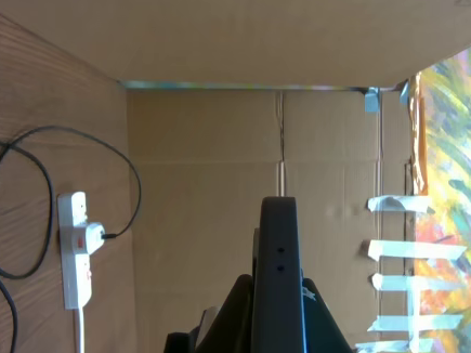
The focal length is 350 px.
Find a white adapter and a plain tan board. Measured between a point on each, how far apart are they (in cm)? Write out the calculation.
White adapter: pixel (81, 234), depth ≈ 59.4 cm
Plain tan board: pixel (319, 28), depth ≈ 55.2 cm
Offset across the image ≈ 51.9 cm
Depth offset = 59.4 − 55.2 = 4.2 cm
Straight-line distance = √(offset across the image² + depth offset²) = √(51.9² + 4.2²) = 52.1 cm
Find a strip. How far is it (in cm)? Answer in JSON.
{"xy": [382, 248], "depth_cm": 109.0}
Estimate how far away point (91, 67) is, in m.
0.745
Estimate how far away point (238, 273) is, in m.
1.046
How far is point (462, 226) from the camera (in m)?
1.118
